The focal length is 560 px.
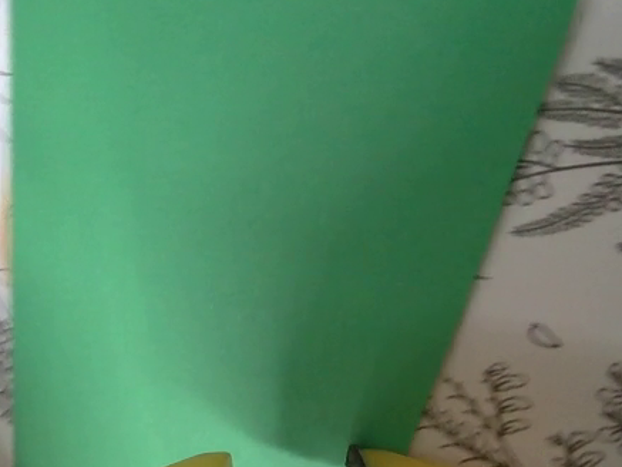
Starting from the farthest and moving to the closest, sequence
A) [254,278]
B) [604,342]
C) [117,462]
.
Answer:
[117,462], [254,278], [604,342]

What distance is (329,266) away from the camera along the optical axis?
3.40 inches

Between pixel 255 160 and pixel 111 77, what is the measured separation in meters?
0.03

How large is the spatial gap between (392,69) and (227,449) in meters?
0.08

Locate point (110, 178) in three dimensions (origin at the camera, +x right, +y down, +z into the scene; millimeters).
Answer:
(-38, -10, 104)

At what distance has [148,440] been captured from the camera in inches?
4.60

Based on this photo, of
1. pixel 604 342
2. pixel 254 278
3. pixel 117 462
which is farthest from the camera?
pixel 117 462

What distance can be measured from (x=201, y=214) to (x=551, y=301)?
0.185ft

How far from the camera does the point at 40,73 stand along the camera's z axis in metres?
0.10

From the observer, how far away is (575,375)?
2.90 inches

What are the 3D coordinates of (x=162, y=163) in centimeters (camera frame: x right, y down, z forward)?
(-2.6, -1.2, 9.7)

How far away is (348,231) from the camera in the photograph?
0.08 m

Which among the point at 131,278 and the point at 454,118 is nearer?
the point at 454,118

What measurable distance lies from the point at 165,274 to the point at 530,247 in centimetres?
6.4

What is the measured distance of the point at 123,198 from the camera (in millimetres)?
104

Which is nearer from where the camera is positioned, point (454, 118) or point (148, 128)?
point (454, 118)

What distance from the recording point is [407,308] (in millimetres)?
82

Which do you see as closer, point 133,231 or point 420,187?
point 420,187

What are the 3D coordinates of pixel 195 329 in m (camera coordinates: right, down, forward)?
(-0.022, 0.018, 0.103)

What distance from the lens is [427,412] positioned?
8.5 cm

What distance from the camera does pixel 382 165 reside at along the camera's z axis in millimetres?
79

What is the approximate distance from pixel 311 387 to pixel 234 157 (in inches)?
1.59
